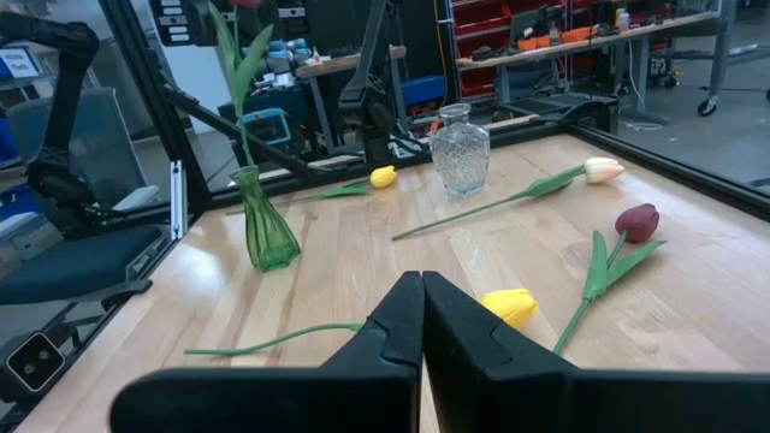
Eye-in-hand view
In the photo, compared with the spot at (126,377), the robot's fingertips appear higher.
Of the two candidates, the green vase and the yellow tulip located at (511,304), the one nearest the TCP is the yellow tulip.
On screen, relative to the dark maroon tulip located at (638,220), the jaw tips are lower.
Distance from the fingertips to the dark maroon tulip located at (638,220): 36.8 centimeters.
